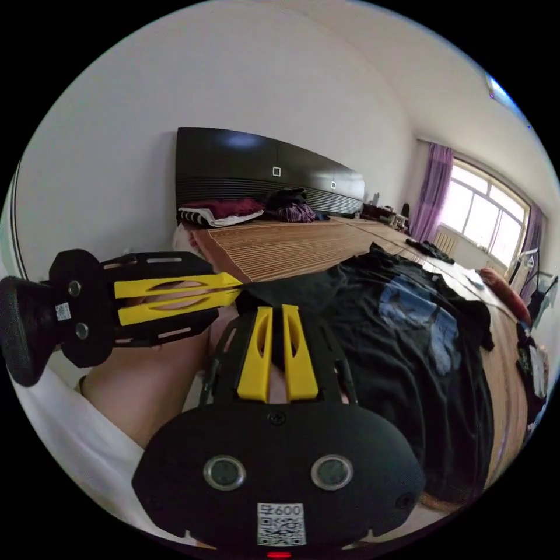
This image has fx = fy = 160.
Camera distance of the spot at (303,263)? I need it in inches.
19.1 in.
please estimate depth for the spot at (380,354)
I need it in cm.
22.6 cm.
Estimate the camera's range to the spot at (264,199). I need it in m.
1.033 m.
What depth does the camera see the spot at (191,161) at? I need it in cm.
76.9 cm.
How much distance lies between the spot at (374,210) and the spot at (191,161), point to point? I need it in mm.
2399 mm.
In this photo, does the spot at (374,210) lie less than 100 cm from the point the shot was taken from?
Nope.
